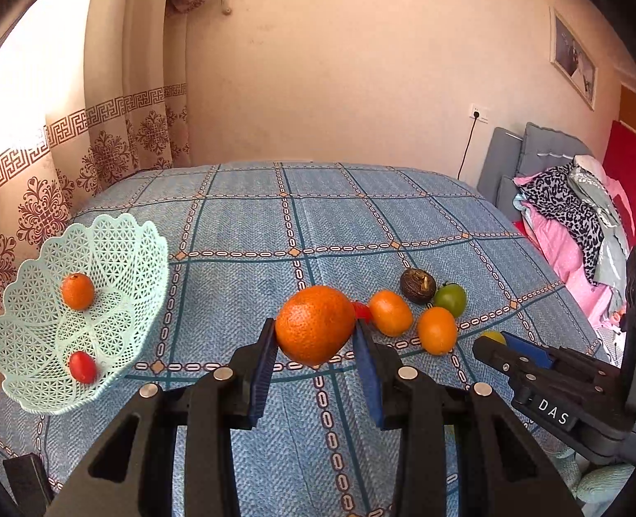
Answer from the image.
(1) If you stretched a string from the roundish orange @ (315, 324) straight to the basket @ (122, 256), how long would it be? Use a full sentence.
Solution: The roundish orange @ (315, 324) and the basket @ (122, 256) are 23.5 cm apart.
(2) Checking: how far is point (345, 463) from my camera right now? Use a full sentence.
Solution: The distance from the camera to point (345, 463) is 12.9 cm.
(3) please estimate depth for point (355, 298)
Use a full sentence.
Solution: The distance from the camera to point (355, 298) is 24.5 cm.
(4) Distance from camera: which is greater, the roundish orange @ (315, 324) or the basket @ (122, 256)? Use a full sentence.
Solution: Between the roundish orange @ (315, 324) and the basket @ (122, 256), the one lying at greater depth is the basket.
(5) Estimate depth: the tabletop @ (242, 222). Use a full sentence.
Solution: Seen from the camera, the tabletop @ (242, 222) lies at a depth of 30.9 cm.
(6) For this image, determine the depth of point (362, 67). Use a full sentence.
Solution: The camera sees point (362, 67) at a depth of 89.6 cm.
